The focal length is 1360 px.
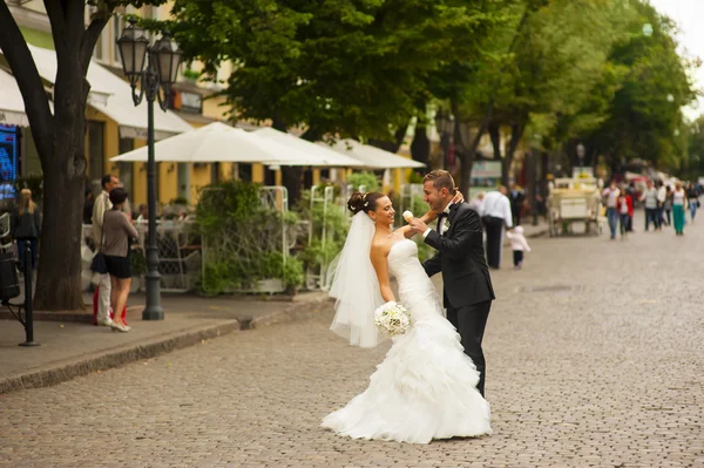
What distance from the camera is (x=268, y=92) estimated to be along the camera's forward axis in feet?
87.9

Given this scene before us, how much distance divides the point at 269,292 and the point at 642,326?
644 centimetres

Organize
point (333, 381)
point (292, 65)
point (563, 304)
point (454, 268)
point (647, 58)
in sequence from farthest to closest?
point (647, 58) → point (292, 65) → point (563, 304) → point (333, 381) → point (454, 268)

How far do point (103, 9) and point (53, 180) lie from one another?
83.5 inches

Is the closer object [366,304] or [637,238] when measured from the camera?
[366,304]

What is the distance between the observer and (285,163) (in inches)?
862

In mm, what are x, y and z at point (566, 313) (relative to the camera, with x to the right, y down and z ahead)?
(2831, 1055, 17984)

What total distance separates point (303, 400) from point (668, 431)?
2.98 m

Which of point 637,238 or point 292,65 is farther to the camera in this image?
point 637,238

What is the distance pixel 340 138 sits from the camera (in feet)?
97.0

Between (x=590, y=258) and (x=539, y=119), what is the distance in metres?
20.8

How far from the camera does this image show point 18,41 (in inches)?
632

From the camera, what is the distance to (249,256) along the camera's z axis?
810 inches

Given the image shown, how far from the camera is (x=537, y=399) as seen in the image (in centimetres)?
1030

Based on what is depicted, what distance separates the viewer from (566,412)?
961 centimetres

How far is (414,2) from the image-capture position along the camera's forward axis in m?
26.2

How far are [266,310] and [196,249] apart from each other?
120 inches

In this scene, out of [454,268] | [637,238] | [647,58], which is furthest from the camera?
[647,58]

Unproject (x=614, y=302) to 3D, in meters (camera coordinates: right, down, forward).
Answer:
(3.78, 0.98, 19.62)

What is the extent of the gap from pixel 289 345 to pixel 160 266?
23.0ft

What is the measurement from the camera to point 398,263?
8.85m

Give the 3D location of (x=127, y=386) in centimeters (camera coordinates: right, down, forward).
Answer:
(-190, 129, 1149)

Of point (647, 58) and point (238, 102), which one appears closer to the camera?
point (238, 102)
